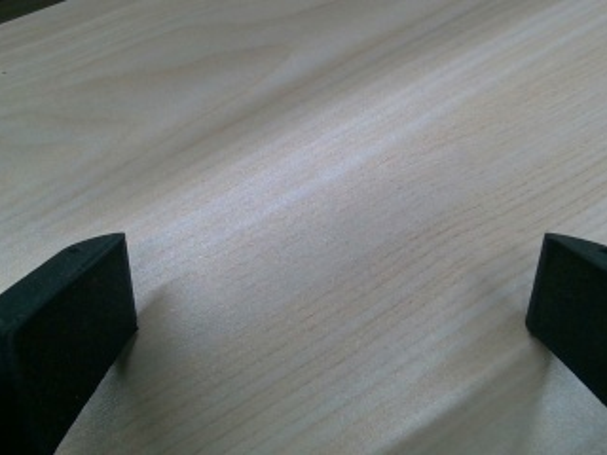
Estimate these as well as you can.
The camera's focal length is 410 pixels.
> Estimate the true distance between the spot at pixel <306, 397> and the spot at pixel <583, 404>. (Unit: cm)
7.7
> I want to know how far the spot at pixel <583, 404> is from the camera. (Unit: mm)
116
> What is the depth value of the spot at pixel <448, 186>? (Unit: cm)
14.8
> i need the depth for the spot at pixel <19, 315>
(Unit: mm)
61
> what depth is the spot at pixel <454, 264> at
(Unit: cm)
13.5
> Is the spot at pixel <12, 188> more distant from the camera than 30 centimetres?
no
